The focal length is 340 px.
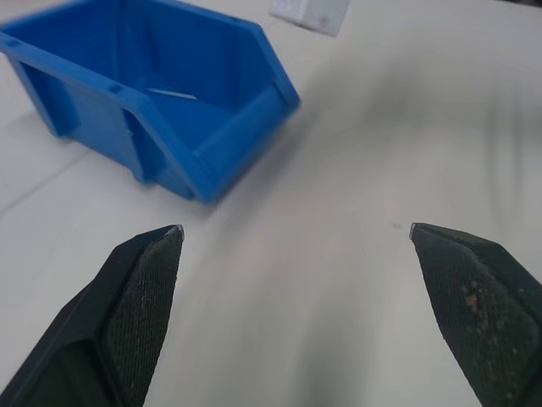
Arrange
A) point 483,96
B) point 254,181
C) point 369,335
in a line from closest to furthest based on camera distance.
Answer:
point 369,335 → point 254,181 → point 483,96

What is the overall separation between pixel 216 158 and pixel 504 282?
0.537 feet

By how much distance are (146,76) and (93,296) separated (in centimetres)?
28.2

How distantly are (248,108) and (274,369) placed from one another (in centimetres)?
15.8

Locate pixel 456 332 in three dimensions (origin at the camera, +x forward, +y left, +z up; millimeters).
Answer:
(78, -44, -30)

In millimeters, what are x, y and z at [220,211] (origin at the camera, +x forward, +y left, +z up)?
(230, 34, -5)

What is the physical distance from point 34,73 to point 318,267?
21.5 cm

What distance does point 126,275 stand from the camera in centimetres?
6.8

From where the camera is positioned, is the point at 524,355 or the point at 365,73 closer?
the point at 524,355

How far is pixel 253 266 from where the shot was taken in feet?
0.668

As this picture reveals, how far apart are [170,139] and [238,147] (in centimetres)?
5.0

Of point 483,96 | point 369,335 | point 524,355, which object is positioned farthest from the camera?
point 483,96

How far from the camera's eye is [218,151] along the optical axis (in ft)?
0.666

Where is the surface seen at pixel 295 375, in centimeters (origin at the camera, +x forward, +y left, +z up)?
(16.4, -1.2, -8.4)

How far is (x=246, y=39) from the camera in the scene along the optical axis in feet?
0.775

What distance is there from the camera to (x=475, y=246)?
0.076 meters

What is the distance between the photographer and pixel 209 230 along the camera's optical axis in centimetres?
22.0

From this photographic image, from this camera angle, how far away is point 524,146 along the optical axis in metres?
0.294

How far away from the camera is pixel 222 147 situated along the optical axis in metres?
0.205

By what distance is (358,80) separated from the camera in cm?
34.0

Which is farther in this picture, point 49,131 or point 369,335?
point 49,131

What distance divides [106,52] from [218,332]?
24.0cm

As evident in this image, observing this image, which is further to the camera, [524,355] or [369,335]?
[369,335]
